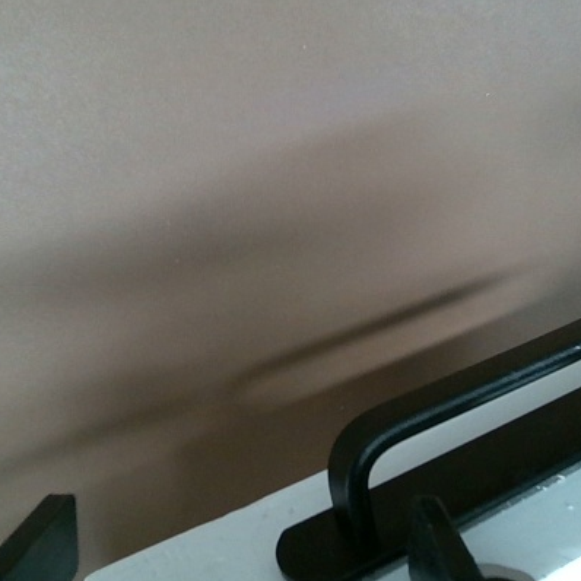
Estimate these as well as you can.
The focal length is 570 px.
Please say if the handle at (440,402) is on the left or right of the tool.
right

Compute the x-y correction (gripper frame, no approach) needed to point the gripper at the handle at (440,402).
right by 5.9 cm, up by 2.9 cm

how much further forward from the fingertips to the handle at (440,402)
0.9 cm

